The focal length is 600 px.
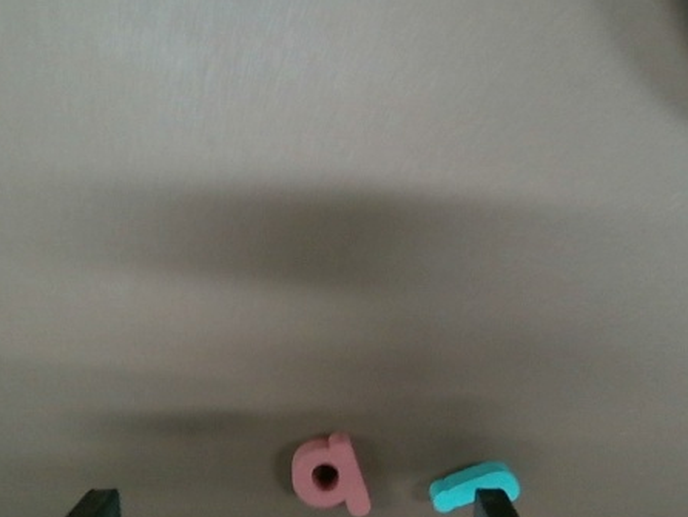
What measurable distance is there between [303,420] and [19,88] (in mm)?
149

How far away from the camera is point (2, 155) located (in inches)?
7.64

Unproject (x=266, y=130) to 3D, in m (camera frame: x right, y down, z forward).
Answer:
(-0.026, -0.043, 0.200)

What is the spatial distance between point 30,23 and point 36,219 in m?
0.062

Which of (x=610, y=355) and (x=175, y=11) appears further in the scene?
(x=610, y=355)

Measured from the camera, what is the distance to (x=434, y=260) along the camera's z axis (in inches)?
8.44

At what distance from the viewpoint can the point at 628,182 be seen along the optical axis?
21.5cm

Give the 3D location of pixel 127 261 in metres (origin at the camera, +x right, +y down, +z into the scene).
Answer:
(-0.075, 0.001, 0.205)

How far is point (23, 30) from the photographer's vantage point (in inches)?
7.37

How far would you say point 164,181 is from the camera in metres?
0.200

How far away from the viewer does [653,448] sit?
23.9 cm

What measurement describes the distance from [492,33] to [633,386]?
0.144 m

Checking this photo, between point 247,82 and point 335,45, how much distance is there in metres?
0.031

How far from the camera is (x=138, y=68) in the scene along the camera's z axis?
0.631ft

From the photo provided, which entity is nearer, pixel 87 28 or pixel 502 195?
pixel 87 28

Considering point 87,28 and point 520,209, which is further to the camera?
point 520,209

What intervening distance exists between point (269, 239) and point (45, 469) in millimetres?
121

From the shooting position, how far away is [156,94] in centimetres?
19.5

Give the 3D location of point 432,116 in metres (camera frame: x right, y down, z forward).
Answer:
(0.030, -0.048, 0.204)

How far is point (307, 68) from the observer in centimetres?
19.7
